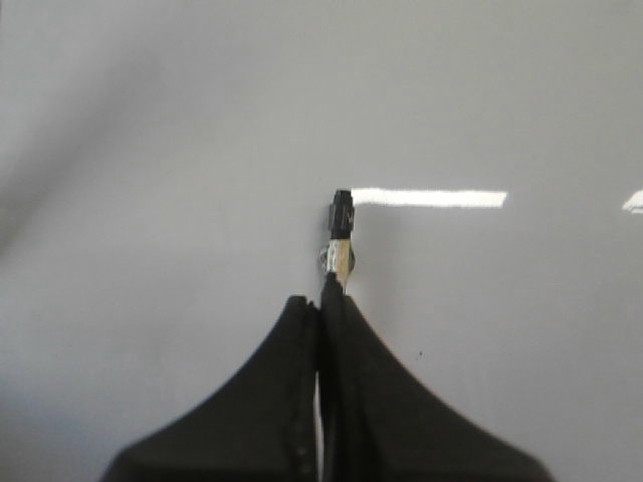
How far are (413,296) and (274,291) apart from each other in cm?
11.7

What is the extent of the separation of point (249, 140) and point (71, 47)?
0.538 ft

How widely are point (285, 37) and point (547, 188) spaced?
25.5cm

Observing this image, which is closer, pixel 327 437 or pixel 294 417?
pixel 294 417

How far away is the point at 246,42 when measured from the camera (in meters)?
0.416

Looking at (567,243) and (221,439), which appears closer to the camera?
(221,439)

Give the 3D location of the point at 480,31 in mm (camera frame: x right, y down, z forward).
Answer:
(134, -159, 421)

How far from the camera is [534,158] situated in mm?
420

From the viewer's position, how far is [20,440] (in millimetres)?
406

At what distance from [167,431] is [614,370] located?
17.84 inches

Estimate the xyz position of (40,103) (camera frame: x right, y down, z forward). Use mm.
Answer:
(-231, -94, 408)

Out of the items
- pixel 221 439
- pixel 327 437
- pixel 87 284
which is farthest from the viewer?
pixel 87 284

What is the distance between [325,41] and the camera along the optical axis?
418 millimetres

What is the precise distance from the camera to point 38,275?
40.7 cm

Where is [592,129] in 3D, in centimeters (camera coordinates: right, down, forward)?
(22.8, -7.6, 42.0)

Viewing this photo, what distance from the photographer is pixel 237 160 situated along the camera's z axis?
41.4cm

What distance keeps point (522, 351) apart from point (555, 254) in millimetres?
86

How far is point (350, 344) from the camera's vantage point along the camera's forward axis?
0.096 meters

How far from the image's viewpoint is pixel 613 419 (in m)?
0.417

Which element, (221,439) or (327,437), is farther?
(327,437)

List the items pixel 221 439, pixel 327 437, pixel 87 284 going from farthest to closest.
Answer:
pixel 87 284 → pixel 327 437 → pixel 221 439

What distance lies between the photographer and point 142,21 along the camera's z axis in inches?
16.25

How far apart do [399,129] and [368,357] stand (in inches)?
13.67
